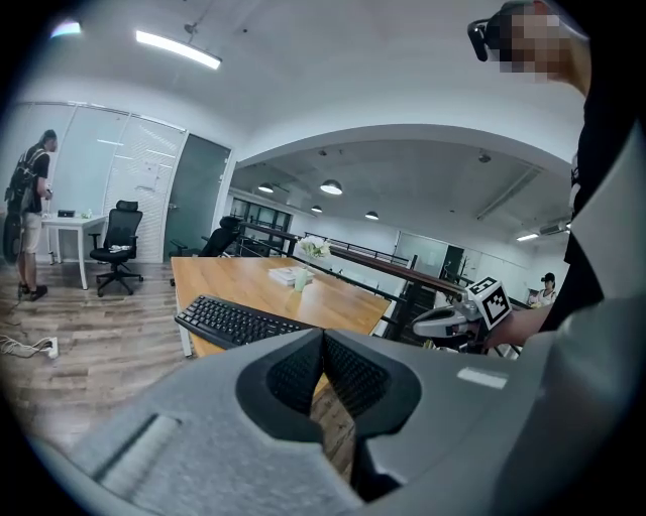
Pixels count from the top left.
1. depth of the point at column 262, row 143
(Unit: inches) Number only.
82.9
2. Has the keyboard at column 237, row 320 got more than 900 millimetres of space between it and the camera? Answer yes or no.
no
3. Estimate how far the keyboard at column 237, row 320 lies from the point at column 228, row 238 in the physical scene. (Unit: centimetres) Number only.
154.9
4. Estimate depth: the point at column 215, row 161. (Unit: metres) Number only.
2.237
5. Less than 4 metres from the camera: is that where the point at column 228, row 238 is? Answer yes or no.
yes
